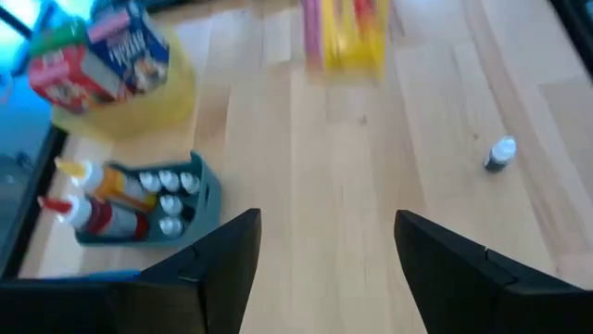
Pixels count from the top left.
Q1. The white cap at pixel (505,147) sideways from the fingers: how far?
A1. Around 6.9in right.

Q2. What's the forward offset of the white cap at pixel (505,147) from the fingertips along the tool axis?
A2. 6.4in from the fingertips.

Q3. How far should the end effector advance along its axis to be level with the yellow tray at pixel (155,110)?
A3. 12.6in in the pointing direction.

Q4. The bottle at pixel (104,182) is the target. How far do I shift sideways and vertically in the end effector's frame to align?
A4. Move the gripper 8.6in left and 2.6in down.

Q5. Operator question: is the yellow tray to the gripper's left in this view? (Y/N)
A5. Y.

